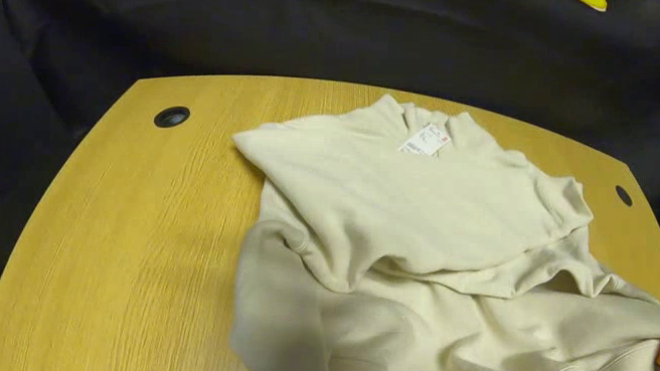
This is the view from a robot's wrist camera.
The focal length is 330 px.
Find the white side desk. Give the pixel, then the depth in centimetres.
I can't see the white side desk here.
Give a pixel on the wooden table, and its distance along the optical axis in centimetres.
[116, 284], 20.1 centimetres
